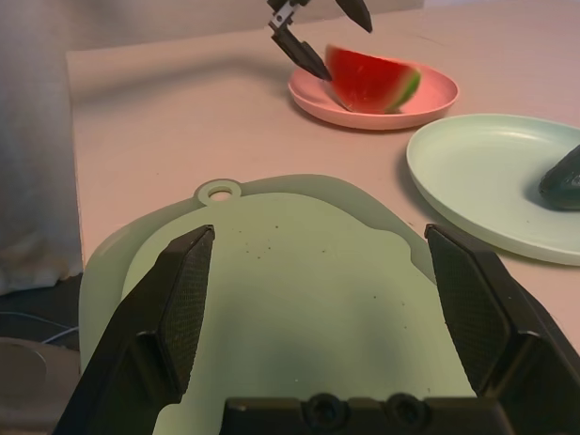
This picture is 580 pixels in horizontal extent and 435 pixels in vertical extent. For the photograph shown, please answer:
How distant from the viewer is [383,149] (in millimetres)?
339

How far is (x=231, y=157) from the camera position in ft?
1.079

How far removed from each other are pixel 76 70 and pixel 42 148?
50.4 centimetres

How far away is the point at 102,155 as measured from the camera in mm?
326

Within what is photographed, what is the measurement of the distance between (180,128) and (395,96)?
219 mm

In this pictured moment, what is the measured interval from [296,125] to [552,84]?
0.324 meters

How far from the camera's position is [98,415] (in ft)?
0.206

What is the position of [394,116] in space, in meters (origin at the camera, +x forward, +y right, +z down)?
(0.339, 0.096, -0.092)

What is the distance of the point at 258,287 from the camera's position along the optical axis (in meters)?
0.211

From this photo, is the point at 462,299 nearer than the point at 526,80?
Yes

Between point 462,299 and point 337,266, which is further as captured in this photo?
point 337,266

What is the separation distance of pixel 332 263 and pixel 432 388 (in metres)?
0.086

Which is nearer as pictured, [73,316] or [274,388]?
[274,388]

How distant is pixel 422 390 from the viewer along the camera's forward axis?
171 millimetres

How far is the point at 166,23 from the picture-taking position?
32.49 inches

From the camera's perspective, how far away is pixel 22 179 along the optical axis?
89.3 centimetres

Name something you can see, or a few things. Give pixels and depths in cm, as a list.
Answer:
- green mat (304,300): 20.7 cm

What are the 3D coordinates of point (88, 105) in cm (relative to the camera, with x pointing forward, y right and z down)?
(40.2, -22.1, -12.3)
